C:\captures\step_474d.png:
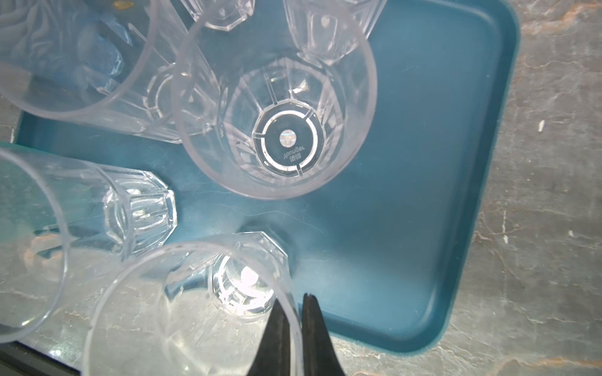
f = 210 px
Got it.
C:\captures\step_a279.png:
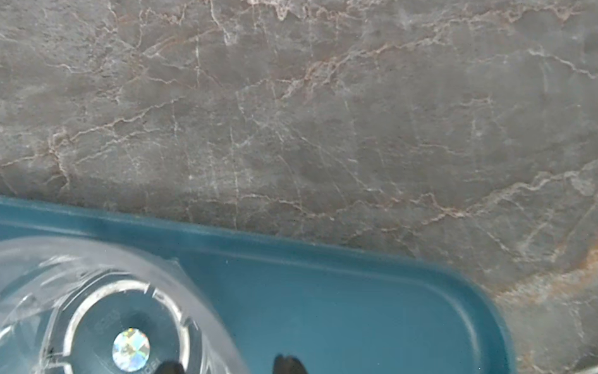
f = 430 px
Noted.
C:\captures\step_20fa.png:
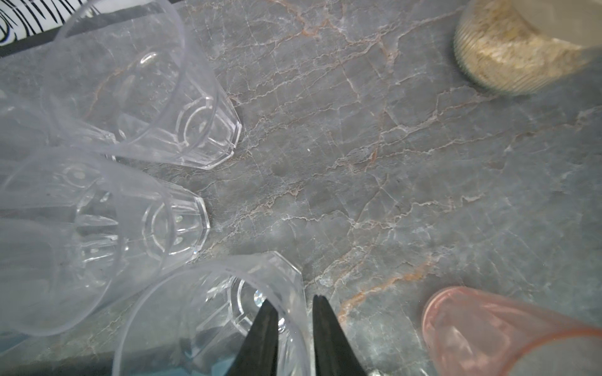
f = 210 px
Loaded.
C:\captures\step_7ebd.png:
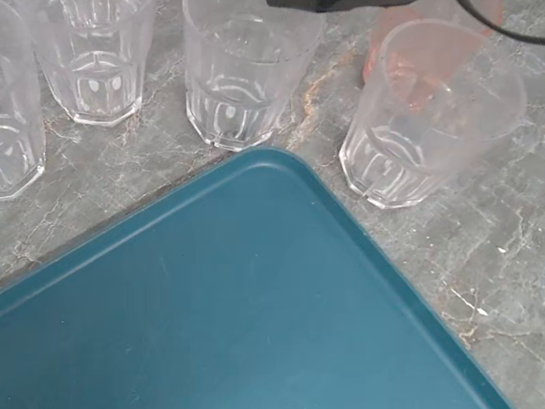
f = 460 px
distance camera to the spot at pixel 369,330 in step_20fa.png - 15.6 centimetres.
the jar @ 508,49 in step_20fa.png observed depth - 13.1 centimetres.
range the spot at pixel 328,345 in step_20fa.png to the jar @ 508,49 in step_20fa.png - 18.8 centimetres.
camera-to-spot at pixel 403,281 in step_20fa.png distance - 15.6 centimetres.
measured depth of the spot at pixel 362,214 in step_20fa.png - 16.6 centimetres.
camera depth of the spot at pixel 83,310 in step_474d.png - 18.4 centimetres.
